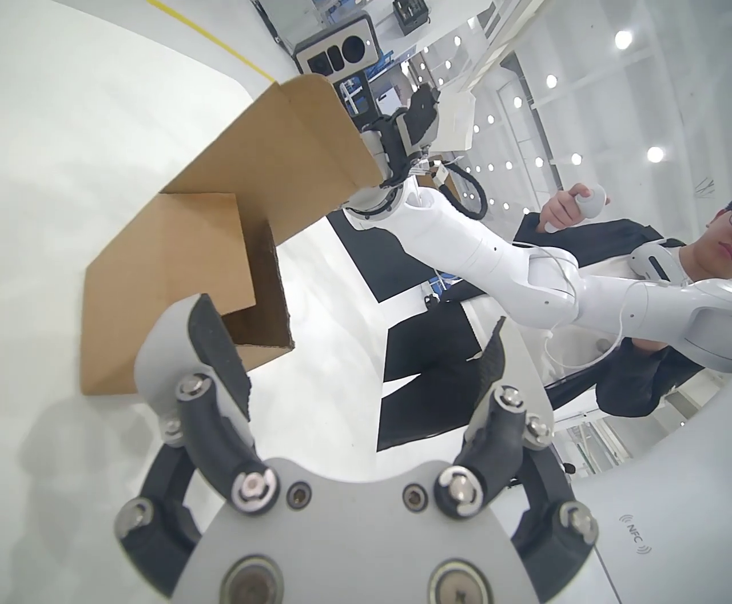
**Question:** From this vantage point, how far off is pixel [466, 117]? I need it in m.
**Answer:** 1.033

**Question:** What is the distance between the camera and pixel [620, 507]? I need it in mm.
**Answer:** 256

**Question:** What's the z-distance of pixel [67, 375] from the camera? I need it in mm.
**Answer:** 133

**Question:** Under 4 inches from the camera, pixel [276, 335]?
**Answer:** No.

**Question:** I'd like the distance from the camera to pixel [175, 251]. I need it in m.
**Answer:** 0.125

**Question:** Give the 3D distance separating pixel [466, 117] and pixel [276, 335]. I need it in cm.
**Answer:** 124.8

